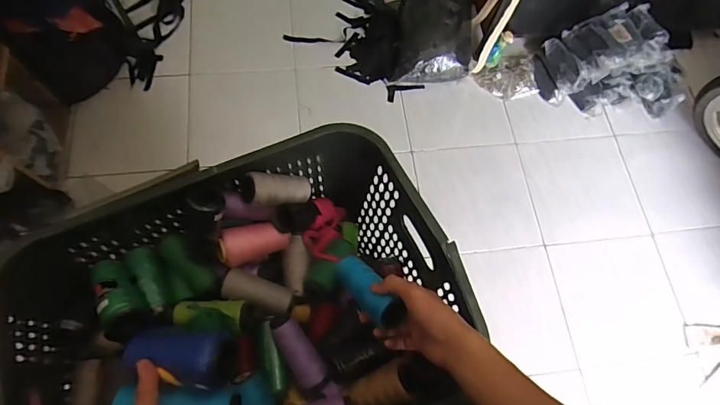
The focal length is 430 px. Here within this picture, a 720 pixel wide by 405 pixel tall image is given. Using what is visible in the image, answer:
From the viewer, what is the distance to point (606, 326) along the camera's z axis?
138.4 centimetres

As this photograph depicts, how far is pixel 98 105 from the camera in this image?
1.536 m

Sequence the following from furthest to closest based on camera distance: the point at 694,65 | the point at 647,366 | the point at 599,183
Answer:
the point at 694,65
the point at 599,183
the point at 647,366

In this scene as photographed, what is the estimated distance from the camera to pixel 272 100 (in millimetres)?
1631

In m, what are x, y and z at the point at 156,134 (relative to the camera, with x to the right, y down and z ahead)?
(-0.726, -0.244, 1.543)

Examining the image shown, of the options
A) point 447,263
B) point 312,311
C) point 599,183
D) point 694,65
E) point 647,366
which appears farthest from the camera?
point 694,65

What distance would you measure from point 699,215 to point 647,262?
284 mm

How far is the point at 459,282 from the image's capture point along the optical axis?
0.559 metres

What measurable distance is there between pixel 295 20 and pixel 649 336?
168.6cm

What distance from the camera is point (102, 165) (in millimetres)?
1487

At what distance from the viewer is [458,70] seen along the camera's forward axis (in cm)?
154.3

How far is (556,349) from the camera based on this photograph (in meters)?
1.383

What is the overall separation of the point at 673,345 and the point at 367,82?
1.357 meters

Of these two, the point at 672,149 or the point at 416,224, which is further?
the point at 672,149

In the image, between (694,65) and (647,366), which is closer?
(647,366)

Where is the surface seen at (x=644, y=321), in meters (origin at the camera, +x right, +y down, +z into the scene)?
(0.928, 0.387, 1.410)

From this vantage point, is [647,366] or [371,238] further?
[647,366]

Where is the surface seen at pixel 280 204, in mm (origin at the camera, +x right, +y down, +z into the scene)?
(-122, 3, 662)

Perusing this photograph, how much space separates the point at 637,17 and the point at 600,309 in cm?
99.6

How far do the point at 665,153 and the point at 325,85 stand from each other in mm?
1273

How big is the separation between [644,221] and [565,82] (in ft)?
1.832

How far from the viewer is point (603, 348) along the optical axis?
1372mm

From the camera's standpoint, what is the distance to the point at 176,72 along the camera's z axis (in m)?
1.594
